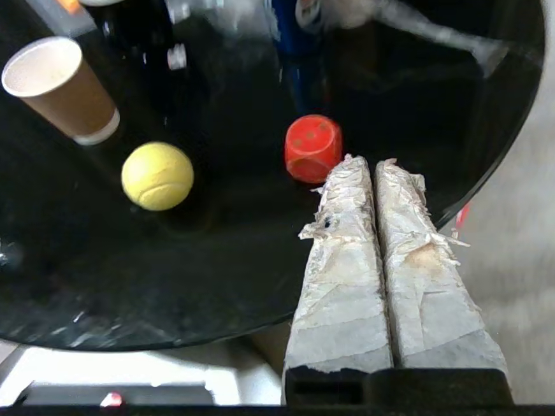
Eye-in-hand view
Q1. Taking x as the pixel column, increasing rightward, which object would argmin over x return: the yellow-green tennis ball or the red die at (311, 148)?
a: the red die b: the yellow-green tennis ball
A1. b: the yellow-green tennis ball

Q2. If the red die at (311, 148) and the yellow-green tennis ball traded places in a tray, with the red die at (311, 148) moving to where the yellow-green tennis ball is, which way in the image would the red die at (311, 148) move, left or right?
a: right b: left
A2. b: left

